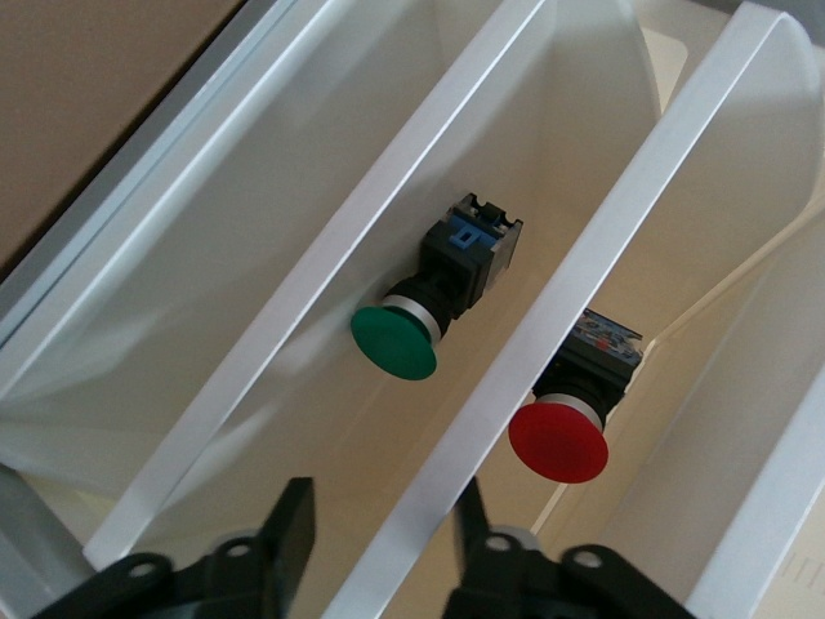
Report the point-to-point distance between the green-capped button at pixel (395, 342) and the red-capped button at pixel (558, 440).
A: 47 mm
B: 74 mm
B
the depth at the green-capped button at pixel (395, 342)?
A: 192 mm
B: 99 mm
A
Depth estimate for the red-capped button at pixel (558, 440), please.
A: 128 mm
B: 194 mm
B
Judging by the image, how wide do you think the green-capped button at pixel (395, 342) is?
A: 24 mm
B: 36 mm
B
